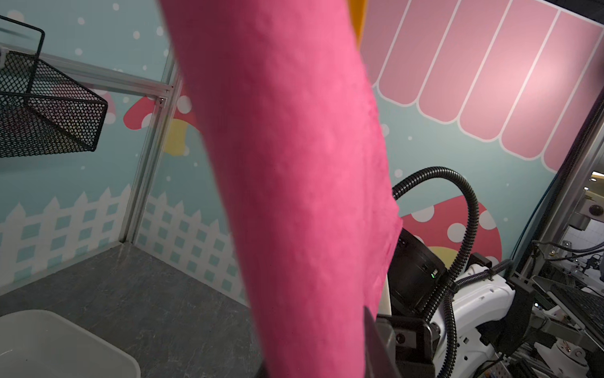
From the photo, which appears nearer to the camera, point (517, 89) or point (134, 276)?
point (517, 89)

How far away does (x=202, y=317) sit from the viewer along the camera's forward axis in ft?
2.29

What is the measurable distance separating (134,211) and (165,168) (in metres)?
0.15

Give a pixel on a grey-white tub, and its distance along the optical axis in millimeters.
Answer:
(18, 353), 504 millimeters

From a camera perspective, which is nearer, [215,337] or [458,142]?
[458,142]

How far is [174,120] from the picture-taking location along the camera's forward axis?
0.80m

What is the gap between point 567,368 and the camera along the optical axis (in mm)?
975

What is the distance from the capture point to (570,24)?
20.78 inches

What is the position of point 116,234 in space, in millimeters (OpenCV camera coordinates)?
(-533, 118, 848)

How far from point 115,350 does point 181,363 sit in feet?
0.45

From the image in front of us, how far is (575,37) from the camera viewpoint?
530 mm

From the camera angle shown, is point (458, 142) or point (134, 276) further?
point (134, 276)

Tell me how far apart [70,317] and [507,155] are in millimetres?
991

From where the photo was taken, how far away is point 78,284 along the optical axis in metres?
0.67

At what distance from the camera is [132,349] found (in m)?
0.58

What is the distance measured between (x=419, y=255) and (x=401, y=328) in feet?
0.26

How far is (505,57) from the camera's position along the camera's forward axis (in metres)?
0.57

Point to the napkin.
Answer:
[290,144]

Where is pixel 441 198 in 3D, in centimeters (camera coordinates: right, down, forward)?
(35.4, 2.2, 65.1)
